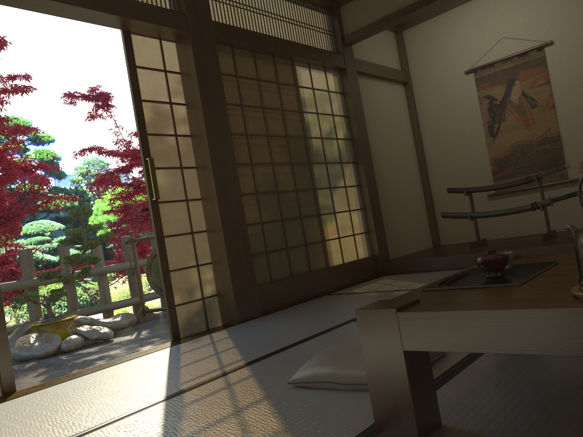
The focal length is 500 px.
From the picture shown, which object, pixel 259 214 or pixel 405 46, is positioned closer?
pixel 259 214

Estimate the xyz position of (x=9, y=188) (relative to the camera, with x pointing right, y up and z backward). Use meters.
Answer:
(-4.85, 0.52, -8.70)

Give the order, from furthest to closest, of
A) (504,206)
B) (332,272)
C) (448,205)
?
(448,205) > (504,206) > (332,272)

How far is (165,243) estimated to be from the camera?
3621mm

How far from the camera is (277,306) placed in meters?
4.13

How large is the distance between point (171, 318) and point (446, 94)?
434cm

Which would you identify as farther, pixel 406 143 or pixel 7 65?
pixel 7 65

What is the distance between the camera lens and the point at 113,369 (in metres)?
2.85

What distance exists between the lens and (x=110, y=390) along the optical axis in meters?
2.39

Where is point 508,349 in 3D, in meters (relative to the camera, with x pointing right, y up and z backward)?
(0.48, -0.29, -1.12)

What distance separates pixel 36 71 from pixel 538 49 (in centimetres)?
830

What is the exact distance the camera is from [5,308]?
27.6ft

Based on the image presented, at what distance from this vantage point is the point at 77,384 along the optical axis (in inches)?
103

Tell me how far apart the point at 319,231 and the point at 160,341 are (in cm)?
171

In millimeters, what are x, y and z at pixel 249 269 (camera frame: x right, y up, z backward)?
(-323, -398, -3902)

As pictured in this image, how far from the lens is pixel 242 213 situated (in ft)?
12.9

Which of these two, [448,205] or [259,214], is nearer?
[259,214]

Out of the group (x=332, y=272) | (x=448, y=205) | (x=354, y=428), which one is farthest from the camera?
(x=448, y=205)

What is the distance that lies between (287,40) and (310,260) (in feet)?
6.91

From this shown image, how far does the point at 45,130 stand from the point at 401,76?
258 inches

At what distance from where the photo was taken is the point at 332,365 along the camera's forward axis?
189 cm

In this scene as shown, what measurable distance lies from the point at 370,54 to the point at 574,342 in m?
5.33

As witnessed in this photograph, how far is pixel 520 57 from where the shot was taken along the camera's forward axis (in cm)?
551
